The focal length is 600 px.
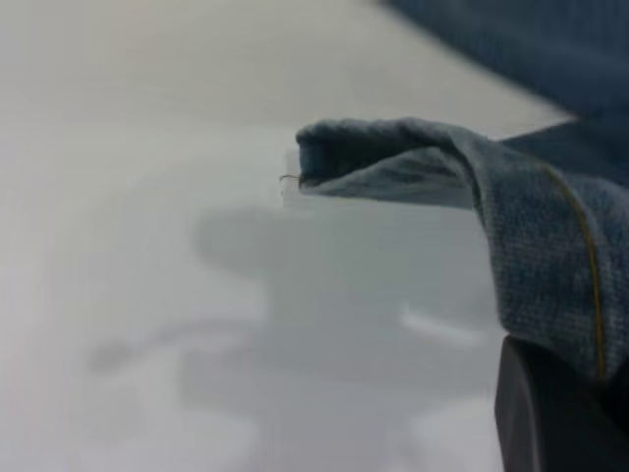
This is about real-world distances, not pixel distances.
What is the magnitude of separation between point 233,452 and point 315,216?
0.344ft

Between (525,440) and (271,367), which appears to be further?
(271,367)

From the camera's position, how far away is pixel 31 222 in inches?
10.09

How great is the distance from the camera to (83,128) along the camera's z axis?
26.0 centimetres

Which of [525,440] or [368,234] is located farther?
[368,234]

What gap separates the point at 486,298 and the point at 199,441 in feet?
0.446

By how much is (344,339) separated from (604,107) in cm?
14.5

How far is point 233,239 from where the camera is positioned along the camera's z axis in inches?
10.24

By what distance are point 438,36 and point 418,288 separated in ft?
0.365

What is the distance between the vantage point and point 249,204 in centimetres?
26.2

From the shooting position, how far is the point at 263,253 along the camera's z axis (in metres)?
0.260

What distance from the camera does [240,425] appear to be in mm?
252

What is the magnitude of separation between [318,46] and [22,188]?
14.1cm

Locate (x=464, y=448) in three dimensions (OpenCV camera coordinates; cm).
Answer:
(6.1, 8.8, 25.7)

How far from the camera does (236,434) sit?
9.92 inches

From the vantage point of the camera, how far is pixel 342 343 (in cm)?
25.9

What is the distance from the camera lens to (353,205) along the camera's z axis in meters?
0.264

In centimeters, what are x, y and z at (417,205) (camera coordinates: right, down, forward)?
(4.3, -1.6, 26.7)

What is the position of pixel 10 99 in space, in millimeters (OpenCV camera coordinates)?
(-132, -61, 259)
